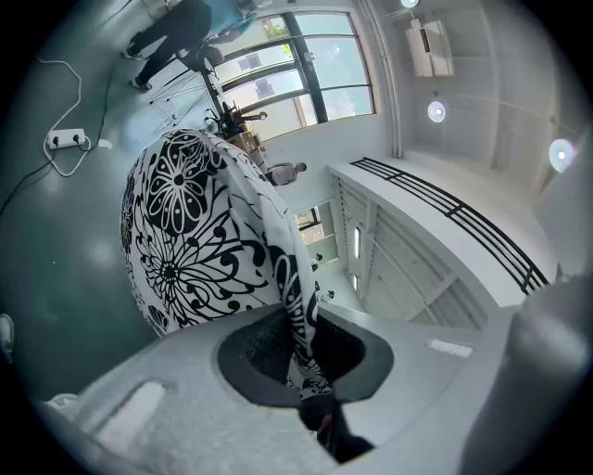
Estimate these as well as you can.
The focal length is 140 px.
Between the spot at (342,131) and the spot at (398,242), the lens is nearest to the spot at (398,242).
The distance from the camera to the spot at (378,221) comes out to 2.79 m.
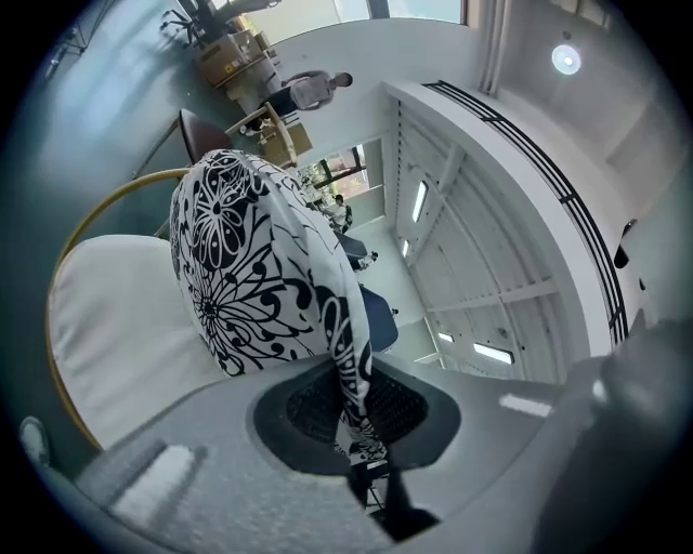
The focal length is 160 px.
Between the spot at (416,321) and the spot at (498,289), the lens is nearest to the spot at (498,289).
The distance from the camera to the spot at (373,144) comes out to 3.23 m.
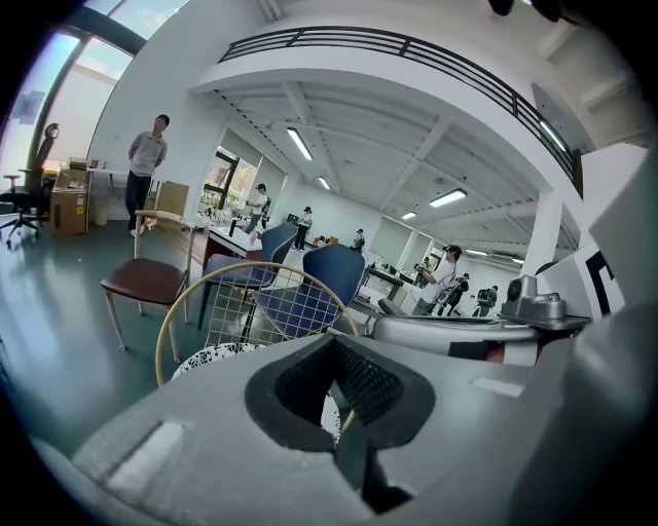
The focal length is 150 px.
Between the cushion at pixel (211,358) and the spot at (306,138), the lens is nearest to the cushion at pixel (211,358).
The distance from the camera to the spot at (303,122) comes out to 2.03 m.
